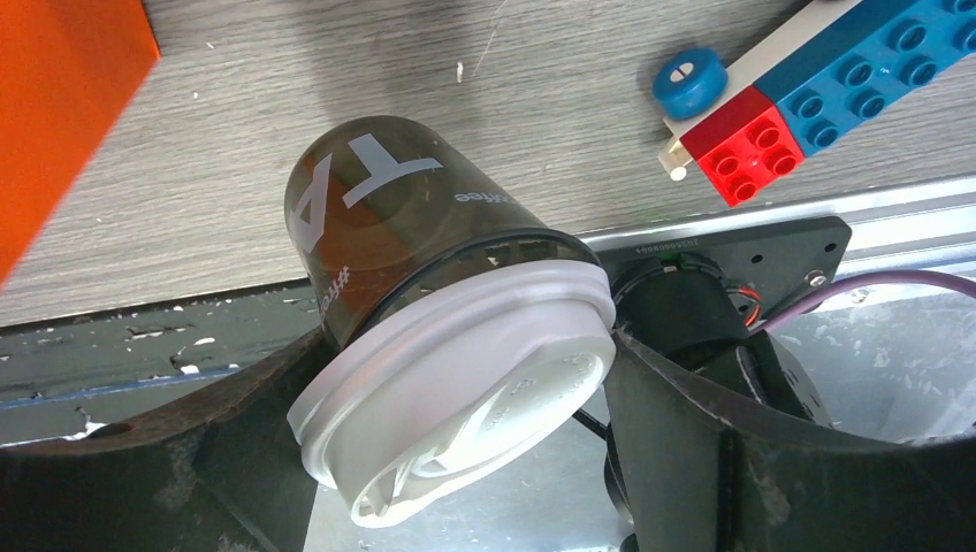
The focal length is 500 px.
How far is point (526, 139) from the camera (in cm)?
23.0
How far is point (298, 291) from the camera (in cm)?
28.6
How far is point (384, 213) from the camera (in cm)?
12.4
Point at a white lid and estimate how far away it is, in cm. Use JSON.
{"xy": [469, 374], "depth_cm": 9.5}
